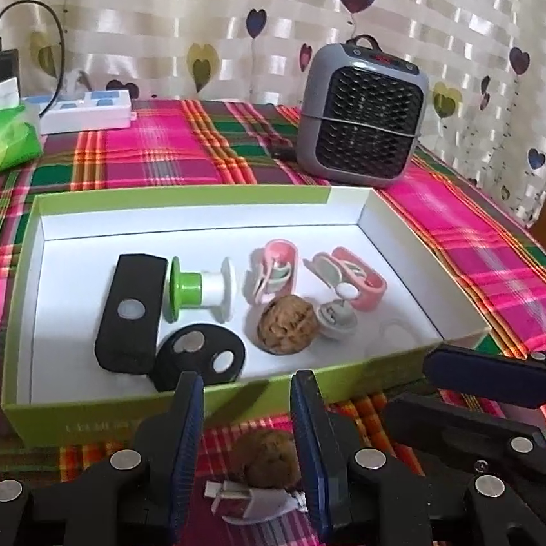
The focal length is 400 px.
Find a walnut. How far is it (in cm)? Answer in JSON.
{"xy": [287, 325], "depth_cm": 18.9}
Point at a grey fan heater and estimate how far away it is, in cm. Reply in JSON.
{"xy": [363, 103], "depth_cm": 31.8}
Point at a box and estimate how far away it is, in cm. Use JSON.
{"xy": [77, 220], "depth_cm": 23.4}
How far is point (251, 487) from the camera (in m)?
0.13
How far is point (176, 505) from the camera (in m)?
0.07
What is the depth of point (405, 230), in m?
0.26
